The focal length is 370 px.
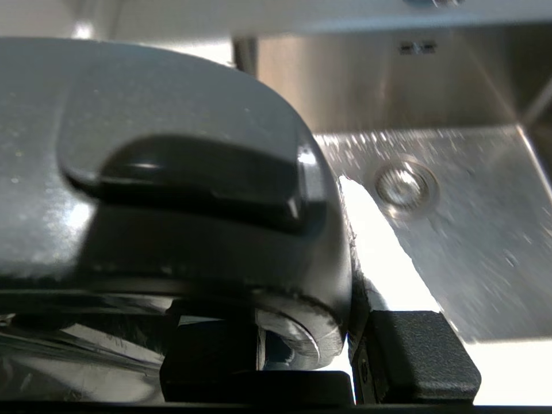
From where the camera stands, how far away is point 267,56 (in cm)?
50.4

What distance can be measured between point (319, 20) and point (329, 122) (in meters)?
0.166

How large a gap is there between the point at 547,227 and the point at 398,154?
0.824 feet

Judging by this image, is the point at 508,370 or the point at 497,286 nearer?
the point at 508,370

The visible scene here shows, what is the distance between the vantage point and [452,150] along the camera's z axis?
0.653 meters

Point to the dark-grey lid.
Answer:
(69, 149)

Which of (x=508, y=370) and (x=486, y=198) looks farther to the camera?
(x=486, y=198)

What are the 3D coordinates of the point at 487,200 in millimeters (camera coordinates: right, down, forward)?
(342, -10, 607)

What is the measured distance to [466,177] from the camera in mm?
629

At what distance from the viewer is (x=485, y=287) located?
1.801 ft

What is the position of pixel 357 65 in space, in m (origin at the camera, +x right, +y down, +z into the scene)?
(0.115, -0.201, 0.531)

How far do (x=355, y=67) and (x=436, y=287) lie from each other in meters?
0.342

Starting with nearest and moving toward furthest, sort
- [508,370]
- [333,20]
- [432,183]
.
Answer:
[508,370], [333,20], [432,183]

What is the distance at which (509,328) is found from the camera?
52.4 centimetres

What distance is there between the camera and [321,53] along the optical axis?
0.508 m

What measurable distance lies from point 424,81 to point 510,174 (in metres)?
0.224

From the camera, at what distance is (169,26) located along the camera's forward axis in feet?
1.620

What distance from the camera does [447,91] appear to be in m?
0.581
